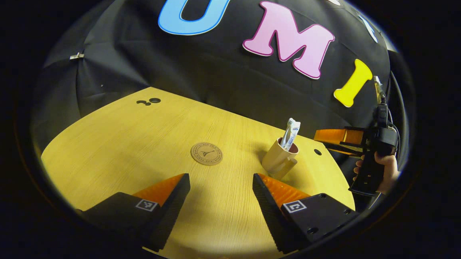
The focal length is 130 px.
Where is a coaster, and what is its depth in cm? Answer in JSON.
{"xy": [207, 154], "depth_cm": 32.4}
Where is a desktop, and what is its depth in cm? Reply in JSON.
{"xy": [127, 141], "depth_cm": 25.9}
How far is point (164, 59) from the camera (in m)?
0.475
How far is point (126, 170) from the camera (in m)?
0.191
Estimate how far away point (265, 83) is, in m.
0.486
